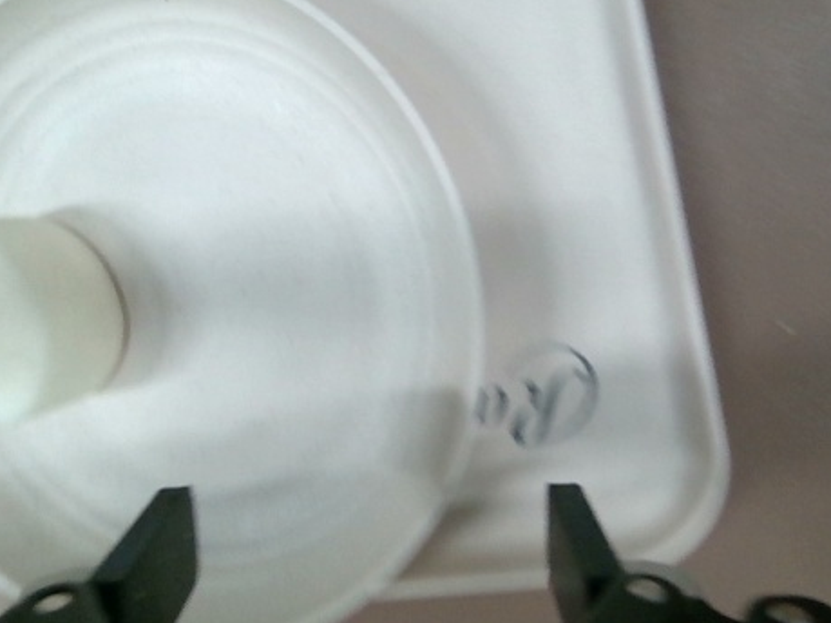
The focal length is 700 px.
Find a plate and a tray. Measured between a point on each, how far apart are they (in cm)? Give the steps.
Plate: pixel (286, 267), depth ~ 21.2 cm
Tray: pixel (629, 267), depth ~ 19.0 cm
Offset across the image ~ 9.7 cm
Depth offset = 21.2 - 19.0 = 2.2 cm
Distance = sqrt(offset across the image**2 + depth offset**2) = sqrt(9.7**2 + 2.2**2) = 9.9 cm
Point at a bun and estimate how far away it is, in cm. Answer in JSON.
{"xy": [13, 312], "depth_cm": 20.1}
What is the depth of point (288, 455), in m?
0.22
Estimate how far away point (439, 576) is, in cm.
21.2
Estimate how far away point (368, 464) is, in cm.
21.1
